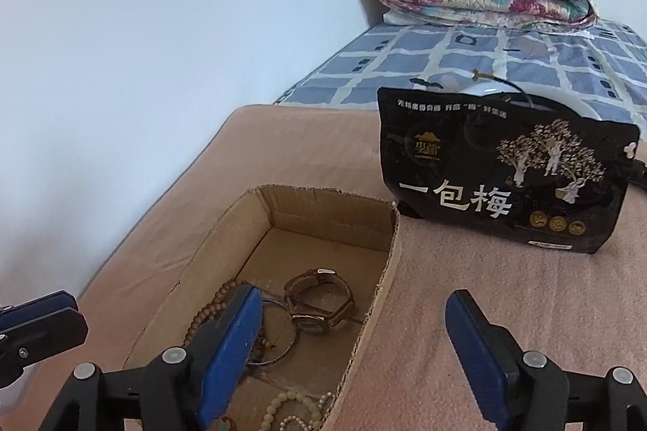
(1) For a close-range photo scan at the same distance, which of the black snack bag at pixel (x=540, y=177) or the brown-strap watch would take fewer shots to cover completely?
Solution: The brown-strap watch.
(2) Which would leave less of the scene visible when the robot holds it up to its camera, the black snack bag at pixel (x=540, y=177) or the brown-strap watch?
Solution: The black snack bag.
